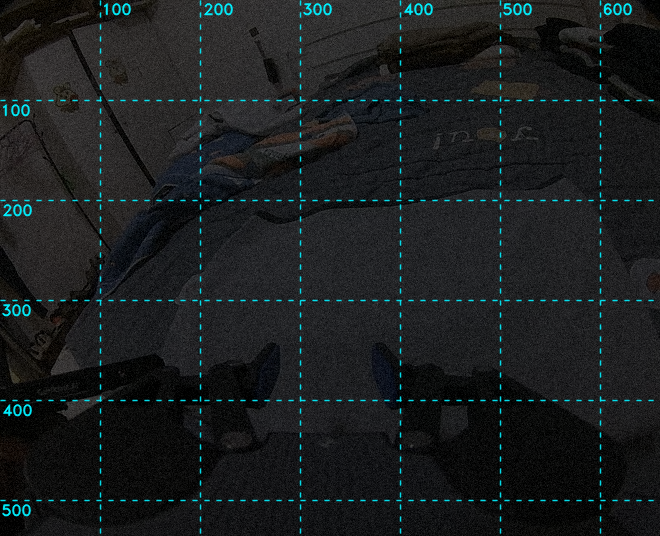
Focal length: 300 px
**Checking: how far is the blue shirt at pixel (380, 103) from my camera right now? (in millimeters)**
704

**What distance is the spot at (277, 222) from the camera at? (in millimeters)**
446

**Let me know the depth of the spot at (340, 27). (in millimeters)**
1353

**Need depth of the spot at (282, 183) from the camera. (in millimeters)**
577

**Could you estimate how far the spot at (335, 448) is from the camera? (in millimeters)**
54

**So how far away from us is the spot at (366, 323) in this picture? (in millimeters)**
228

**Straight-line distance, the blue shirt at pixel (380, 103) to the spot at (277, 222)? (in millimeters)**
502

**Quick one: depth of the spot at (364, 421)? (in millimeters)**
187

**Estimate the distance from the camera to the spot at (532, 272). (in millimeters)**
191

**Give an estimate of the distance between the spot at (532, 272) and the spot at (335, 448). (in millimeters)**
207

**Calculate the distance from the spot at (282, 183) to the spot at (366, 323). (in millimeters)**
427

